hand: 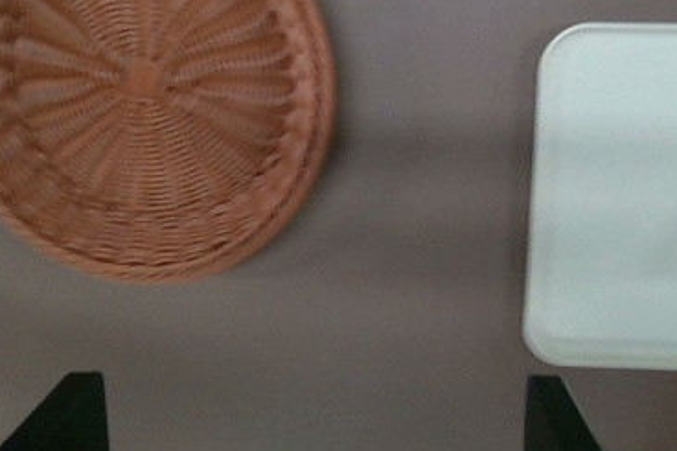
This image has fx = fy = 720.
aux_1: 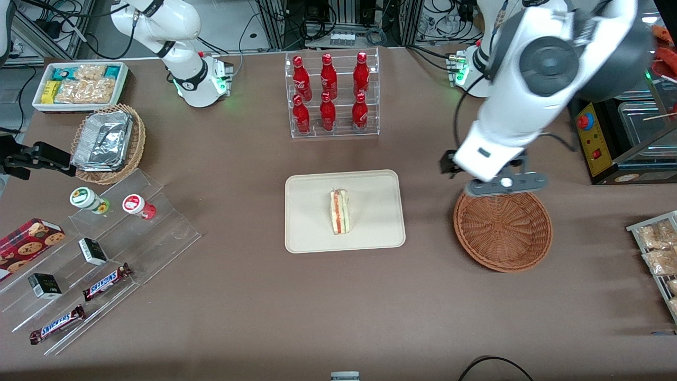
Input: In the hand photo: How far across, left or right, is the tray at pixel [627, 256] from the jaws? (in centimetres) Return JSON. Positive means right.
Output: {"right_cm": 20.9}
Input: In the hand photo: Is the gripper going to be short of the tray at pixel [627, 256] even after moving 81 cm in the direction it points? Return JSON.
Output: {"value": false}
